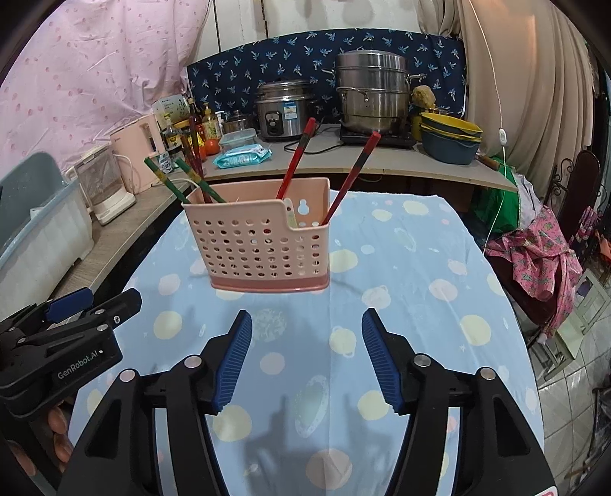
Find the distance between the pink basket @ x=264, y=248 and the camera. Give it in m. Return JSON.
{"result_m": 0.296}
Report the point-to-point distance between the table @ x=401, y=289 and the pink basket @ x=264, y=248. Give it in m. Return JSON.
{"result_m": 0.206}
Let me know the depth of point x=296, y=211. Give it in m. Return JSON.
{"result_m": 0.330}
